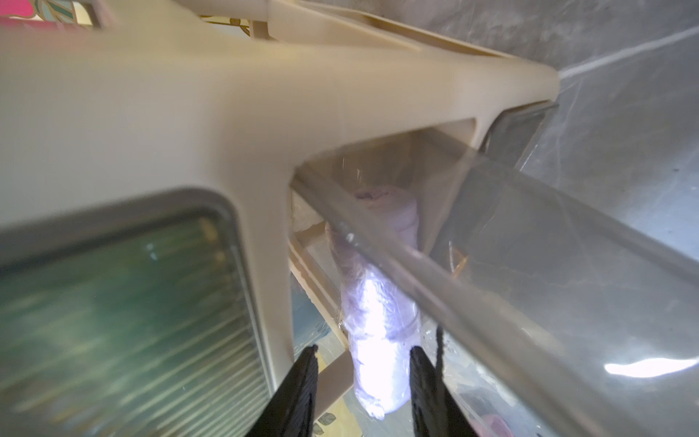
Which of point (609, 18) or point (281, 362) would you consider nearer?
point (281, 362)

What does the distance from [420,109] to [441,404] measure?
0.072 m

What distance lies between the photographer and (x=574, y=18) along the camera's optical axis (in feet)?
0.381

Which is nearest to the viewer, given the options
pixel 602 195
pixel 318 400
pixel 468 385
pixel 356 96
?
pixel 356 96

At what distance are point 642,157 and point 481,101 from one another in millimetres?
102

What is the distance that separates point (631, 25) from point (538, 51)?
0.109ft

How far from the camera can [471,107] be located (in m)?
0.074

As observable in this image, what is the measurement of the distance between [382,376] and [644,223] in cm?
14.6

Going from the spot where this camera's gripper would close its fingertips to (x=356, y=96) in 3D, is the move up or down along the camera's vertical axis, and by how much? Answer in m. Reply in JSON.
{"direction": "up", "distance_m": 0.074}

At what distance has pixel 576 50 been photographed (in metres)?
0.119

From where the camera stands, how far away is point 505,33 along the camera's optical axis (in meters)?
0.138

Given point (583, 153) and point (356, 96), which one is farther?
point (583, 153)

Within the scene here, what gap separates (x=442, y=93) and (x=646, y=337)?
0.178 meters

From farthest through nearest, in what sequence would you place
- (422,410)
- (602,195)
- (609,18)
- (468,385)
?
(468,385) → (602,195) → (609,18) → (422,410)

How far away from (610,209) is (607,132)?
3.7cm

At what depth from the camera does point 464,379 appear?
25.0cm

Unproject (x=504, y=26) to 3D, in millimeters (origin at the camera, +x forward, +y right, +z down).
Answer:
(137, 82, -101)

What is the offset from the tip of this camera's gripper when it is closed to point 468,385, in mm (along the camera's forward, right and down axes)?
(153, 112, 105)

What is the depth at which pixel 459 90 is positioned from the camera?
68mm

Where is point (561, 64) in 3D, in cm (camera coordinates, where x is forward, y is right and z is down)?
(12.5, 10.4, -7.4)

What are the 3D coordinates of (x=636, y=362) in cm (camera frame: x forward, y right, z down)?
(14.0, 16.0, 7.7)

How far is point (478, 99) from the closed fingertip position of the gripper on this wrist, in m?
0.094

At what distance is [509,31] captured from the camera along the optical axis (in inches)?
5.35

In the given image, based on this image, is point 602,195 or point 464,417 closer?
point 464,417

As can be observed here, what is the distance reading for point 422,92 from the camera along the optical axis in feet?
0.197

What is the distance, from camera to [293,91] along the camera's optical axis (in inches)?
1.65

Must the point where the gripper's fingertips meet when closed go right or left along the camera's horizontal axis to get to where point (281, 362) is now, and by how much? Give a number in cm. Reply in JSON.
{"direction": "left", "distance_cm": 2.6}
